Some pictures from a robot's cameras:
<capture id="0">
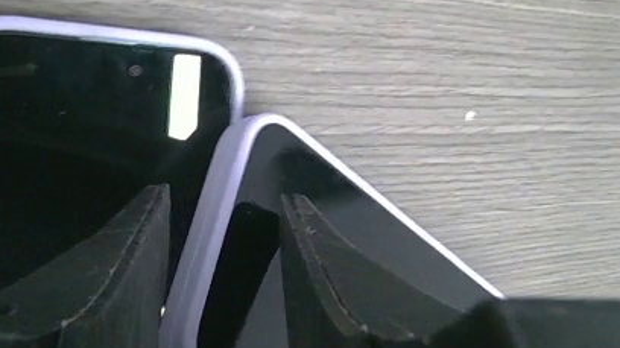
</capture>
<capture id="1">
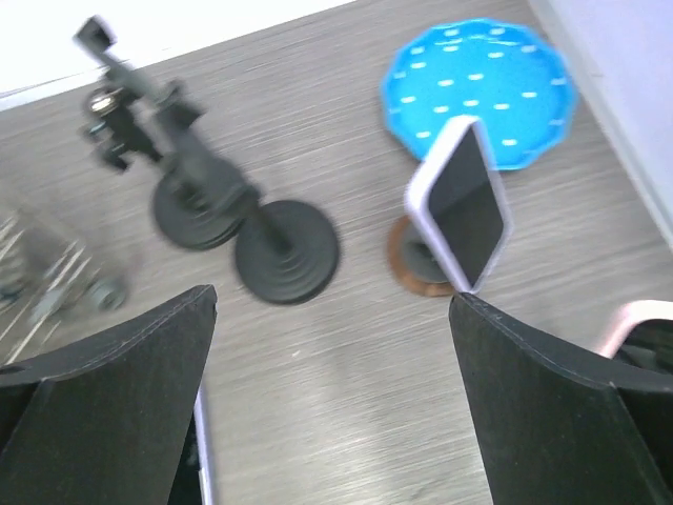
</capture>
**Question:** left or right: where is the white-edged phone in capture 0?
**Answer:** Left

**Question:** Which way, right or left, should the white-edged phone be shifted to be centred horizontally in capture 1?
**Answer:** Left

